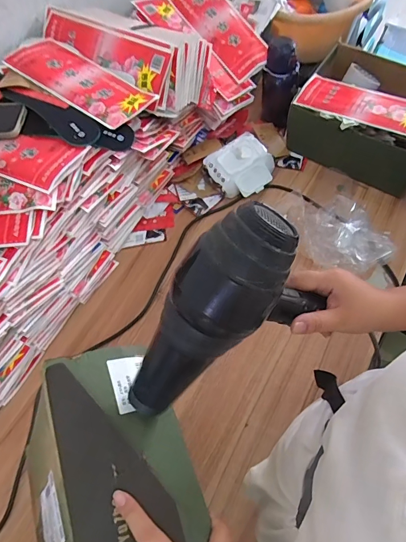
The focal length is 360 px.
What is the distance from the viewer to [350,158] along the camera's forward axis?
840 millimetres

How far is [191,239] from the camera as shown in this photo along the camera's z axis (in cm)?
87.1

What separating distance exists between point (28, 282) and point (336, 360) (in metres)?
0.579

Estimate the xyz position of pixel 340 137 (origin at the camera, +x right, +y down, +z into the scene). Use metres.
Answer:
(0.320, -0.289, 0.811)

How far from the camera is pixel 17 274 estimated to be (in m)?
0.659

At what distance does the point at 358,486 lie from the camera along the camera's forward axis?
21.1 centimetres

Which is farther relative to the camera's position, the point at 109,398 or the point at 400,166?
the point at 400,166

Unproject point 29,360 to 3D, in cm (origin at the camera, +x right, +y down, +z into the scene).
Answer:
(-32.3, 18.5, 74.3)

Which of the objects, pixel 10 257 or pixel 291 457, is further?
pixel 10 257

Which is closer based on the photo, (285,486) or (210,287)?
(210,287)

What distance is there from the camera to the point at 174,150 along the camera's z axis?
0.921 m

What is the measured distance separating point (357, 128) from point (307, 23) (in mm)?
505

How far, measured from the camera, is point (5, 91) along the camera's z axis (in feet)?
2.587

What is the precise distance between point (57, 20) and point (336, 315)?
0.870 m

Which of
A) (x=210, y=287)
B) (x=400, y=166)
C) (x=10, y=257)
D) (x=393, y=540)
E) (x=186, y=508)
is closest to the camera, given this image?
(x=393, y=540)

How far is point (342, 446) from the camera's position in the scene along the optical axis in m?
0.249

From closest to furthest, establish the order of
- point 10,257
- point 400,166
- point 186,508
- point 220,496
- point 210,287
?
1. point 210,287
2. point 186,508
3. point 220,496
4. point 10,257
5. point 400,166

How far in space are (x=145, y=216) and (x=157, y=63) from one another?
1.009 feet

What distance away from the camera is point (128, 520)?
313 millimetres

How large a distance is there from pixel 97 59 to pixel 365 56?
619mm

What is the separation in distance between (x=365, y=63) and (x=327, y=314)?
829 millimetres

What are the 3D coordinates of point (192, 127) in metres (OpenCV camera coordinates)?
(-0.008, -0.331, 0.937)

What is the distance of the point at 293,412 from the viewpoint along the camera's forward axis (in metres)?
0.622
